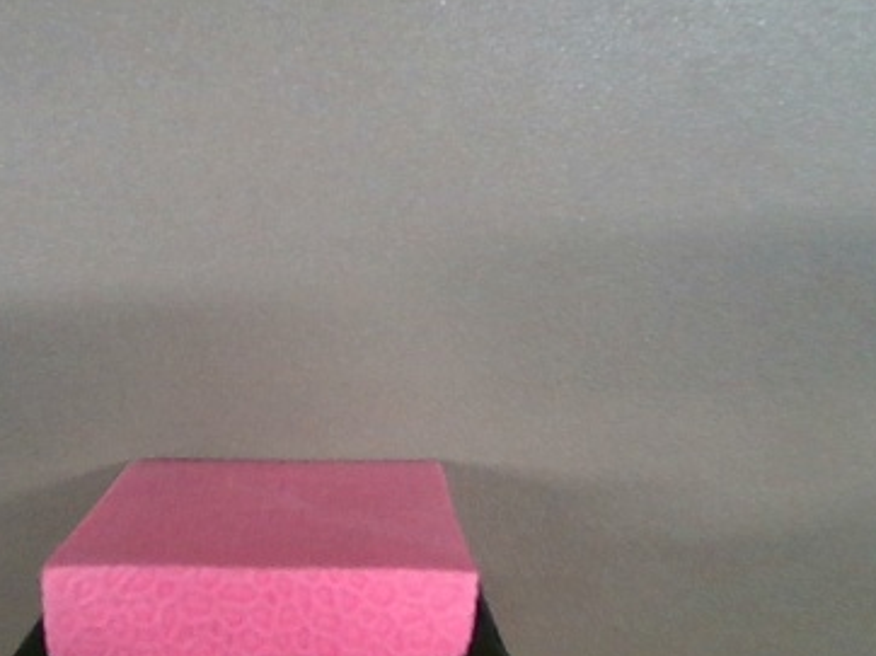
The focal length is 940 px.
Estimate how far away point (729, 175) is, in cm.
17.3
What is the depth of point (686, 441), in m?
0.179
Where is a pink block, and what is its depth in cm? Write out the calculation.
Pixel: (262, 620)
Edge pixels: (49, 652), (463, 652)
Apparent size = 463 - 49 = 414 px
True size ~ 5.6 cm
Depth = focal length * true size / apparent size = 940 * 5.6 / 414 = 12.7 cm
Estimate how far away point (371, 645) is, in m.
0.127
